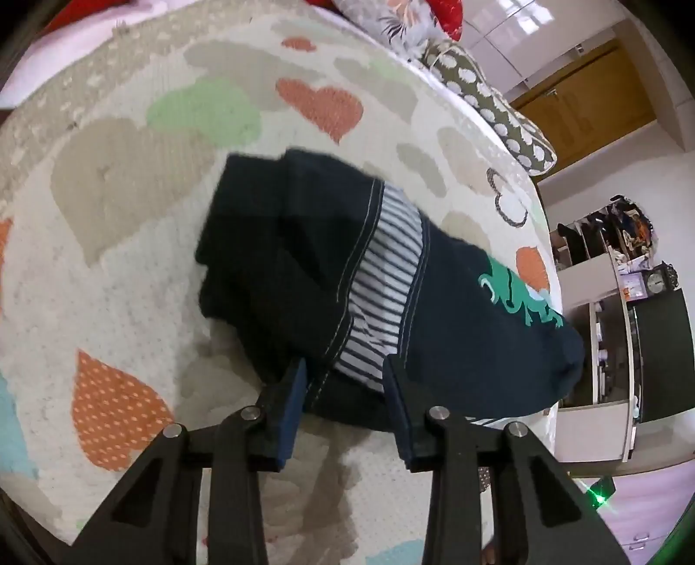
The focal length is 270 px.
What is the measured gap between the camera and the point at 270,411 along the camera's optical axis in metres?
0.07

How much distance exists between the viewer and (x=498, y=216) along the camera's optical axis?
0.30 meters

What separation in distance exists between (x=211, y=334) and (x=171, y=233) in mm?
58

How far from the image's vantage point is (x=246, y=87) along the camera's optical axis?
0.17 m

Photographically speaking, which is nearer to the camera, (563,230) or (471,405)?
(471,405)

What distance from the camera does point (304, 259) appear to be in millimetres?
126

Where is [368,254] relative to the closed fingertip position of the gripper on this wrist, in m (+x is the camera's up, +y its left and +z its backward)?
(0.055, -0.013, -0.011)

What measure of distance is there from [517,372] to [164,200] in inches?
12.42

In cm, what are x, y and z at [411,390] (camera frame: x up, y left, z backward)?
(-3.5, -2.4, -8.8)

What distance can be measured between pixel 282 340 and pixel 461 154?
339 millimetres

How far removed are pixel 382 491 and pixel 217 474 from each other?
129mm

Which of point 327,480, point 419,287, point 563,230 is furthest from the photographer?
point 563,230

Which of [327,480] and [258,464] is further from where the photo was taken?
[327,480]

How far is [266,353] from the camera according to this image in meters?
0.12

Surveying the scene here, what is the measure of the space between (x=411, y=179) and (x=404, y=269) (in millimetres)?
117

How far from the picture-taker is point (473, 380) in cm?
18.0

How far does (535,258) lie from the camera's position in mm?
332

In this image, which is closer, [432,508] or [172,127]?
[432,508]

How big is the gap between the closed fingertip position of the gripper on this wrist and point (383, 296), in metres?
0.04

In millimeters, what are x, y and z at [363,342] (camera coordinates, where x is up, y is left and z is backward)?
(-25, -9, -128)

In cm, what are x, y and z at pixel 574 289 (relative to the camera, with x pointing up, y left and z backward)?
(1.3, -135.9, -114.3)

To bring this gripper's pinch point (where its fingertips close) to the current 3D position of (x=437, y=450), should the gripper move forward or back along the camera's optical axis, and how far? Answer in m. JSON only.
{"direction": "back", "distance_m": 0.067}

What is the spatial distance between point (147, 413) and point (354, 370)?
10.2cm

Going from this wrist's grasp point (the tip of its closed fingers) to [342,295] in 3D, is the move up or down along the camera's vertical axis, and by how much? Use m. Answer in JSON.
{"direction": "up", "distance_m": 0.033}

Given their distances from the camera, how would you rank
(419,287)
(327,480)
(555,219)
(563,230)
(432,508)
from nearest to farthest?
(432,508), (327,480), (419,287), (563,230), (555,219)

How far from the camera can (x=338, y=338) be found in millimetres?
120

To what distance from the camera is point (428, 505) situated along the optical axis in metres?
0.14
